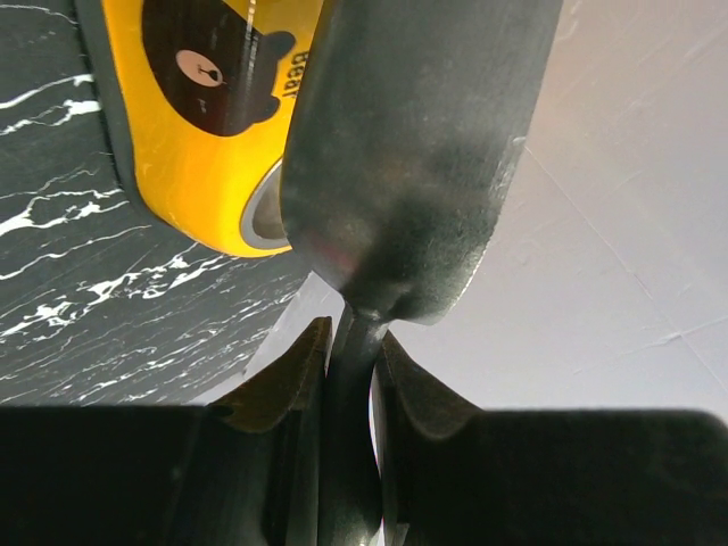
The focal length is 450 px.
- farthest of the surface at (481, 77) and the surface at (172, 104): the surface at (172, 104)
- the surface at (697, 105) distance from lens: 0.23 m
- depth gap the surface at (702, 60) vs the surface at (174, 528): 0.19 m
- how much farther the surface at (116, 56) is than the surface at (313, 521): 0.06 m
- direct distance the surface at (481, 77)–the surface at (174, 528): 0.08 m
